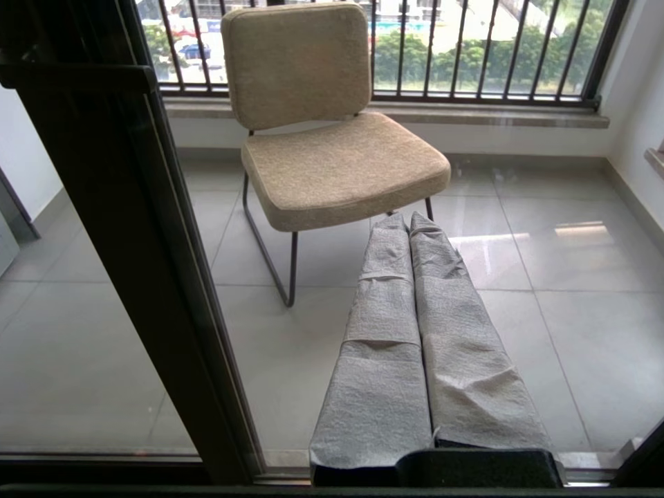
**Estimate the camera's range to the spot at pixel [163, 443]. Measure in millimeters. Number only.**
1228

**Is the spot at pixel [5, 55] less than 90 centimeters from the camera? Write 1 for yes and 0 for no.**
1

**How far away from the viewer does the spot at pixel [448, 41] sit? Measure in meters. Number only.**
1.920

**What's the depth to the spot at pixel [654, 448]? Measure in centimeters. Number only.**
79.2

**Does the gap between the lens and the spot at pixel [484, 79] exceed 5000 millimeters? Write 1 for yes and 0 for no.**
0

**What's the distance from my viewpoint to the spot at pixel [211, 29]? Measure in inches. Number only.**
79.0

